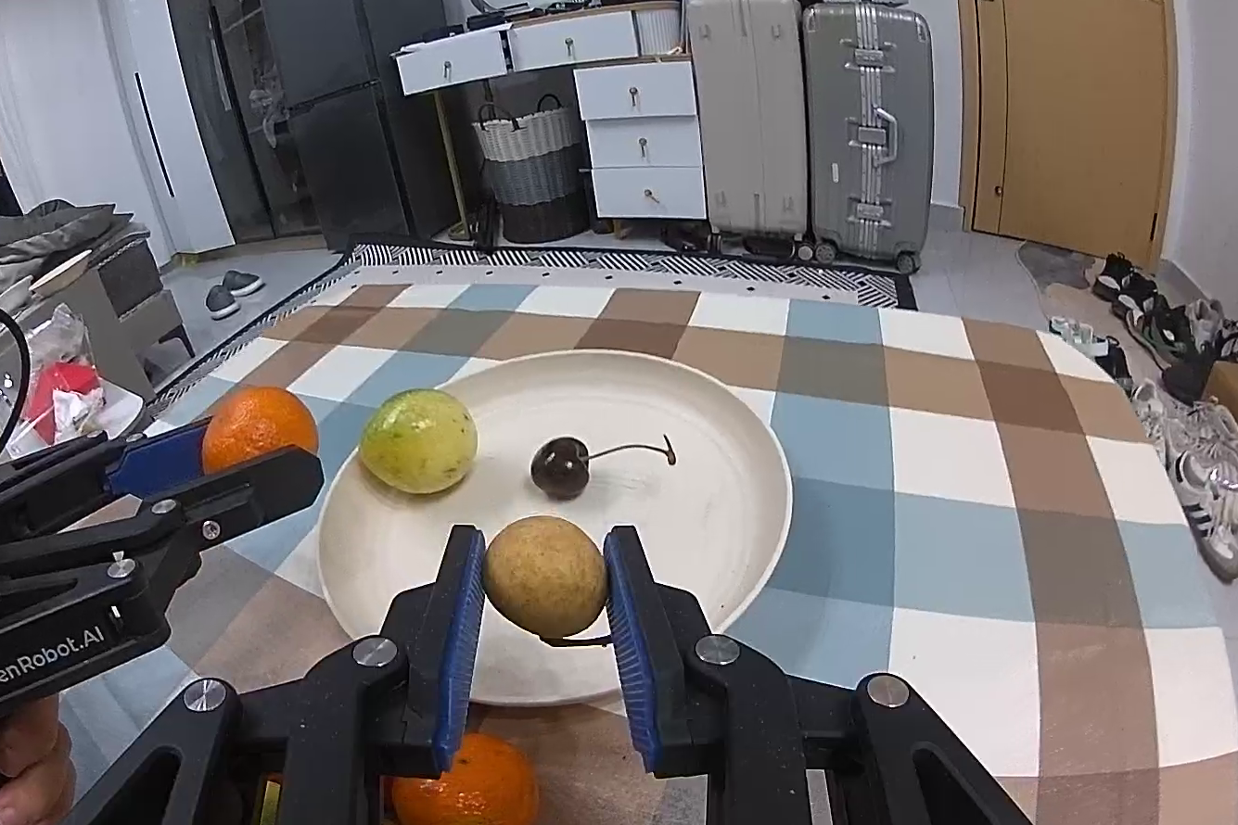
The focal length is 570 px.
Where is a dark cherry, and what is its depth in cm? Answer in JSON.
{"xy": [558, 469], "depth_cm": 24.3}
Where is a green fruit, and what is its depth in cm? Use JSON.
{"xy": [419, 444], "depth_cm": 24.1}
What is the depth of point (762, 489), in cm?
21.8
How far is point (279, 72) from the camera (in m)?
1.87
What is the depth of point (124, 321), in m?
1.42
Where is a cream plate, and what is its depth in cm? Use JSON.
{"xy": [712, 515], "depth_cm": 22.7}
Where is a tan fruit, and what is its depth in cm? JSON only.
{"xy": [542, 565], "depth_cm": 10.7}
